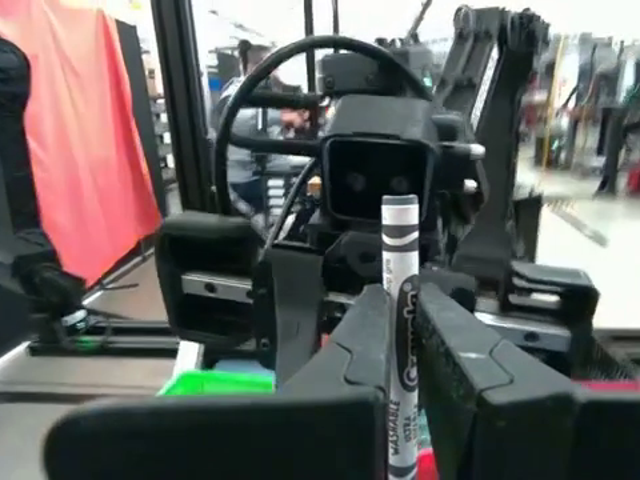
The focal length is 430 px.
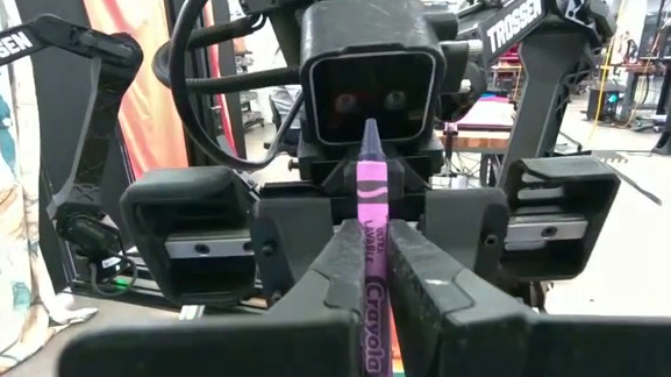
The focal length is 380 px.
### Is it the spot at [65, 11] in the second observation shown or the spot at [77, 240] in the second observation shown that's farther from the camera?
the spot at [65, 11] in the second observation shown

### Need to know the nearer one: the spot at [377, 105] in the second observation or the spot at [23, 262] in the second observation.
the spot at [377, 105] in the second observation

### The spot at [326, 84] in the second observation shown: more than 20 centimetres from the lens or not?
no

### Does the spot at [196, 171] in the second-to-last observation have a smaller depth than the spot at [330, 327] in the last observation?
no

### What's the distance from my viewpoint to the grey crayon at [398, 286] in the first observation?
10.1 centimetres

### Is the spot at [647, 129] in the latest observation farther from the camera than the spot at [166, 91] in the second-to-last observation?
yes

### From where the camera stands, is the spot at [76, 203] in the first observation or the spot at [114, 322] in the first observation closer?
the spot at [114, 322] in the first observation

